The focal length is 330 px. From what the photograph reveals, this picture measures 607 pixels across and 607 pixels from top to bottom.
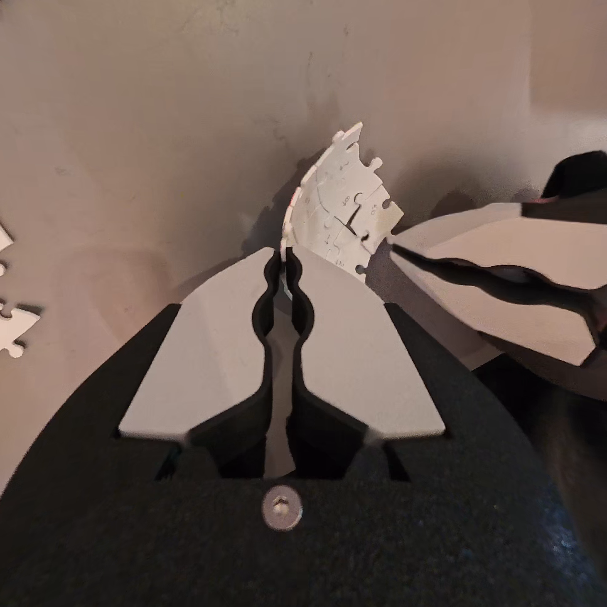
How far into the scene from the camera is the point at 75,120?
120 millimetres

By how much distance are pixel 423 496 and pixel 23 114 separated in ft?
0.556

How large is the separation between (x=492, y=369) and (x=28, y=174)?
14.74 inches

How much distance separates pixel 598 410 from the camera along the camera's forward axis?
0.950 feet

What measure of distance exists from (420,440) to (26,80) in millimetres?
168

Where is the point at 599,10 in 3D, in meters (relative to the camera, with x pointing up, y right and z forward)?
(0.163, 0.162, 0.179)

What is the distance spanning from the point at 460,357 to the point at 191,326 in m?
0.244

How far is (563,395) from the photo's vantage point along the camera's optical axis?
301 mm

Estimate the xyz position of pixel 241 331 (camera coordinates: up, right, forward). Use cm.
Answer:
(-0.6, -1.6, 8.6)

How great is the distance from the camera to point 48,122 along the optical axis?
0.386ft

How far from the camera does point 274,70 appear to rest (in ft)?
0.450

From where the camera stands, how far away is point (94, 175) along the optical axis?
0.131 m

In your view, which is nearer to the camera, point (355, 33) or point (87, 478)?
point (87, 478)

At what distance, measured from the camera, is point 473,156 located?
194 millimetres

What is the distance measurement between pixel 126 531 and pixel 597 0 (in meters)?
0.298

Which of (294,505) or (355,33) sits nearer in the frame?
(294,505)

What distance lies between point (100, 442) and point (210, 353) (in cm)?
2.7

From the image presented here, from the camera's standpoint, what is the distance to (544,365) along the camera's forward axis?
0.529 feet

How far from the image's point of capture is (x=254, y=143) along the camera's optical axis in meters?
0.148

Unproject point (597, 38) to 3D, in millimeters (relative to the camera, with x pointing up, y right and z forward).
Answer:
(153, 167, 187)
